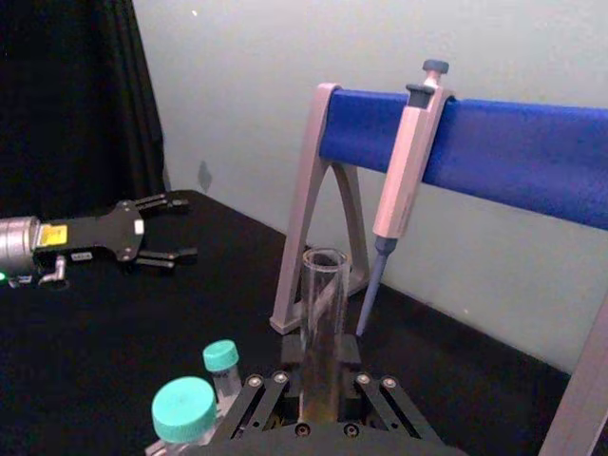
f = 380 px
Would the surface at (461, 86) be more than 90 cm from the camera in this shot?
no
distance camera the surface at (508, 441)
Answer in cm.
31.3 cm
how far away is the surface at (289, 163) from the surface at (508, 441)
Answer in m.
0.468 m
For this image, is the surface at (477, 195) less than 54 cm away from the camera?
yes
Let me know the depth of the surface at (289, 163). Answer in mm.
626 mm
